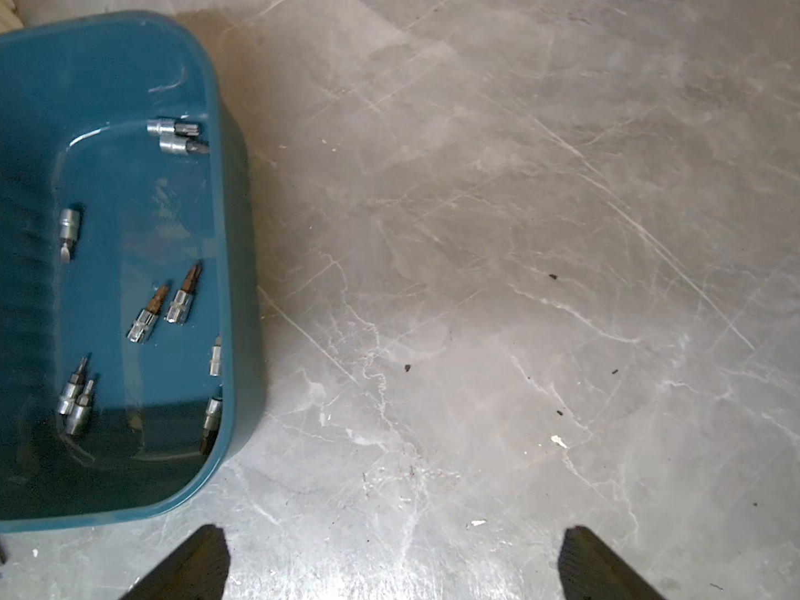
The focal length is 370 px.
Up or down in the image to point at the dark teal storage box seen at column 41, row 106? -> up
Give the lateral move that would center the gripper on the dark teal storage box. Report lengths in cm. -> left by 21.9
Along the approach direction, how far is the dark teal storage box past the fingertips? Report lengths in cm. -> 20.3
